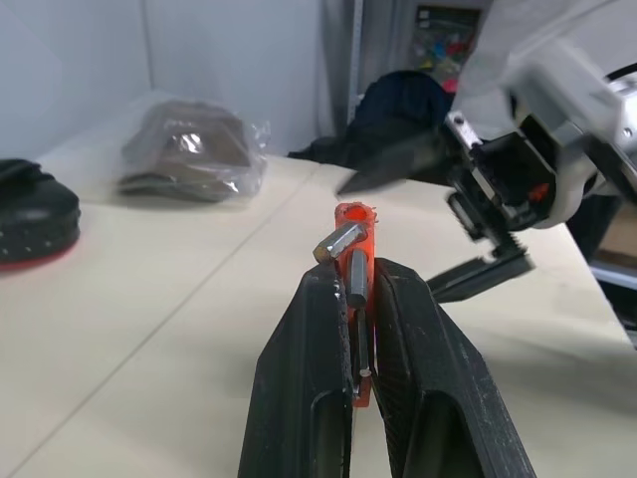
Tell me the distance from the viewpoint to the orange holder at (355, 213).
9.8 centimetres
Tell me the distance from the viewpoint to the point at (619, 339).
33.9 centimetres
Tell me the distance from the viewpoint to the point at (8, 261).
36.3 centimetres
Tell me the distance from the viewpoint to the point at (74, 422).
23.6 centimetres
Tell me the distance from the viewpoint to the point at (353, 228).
9.1 centimetres
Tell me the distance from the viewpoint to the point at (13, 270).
37.0 centimetres
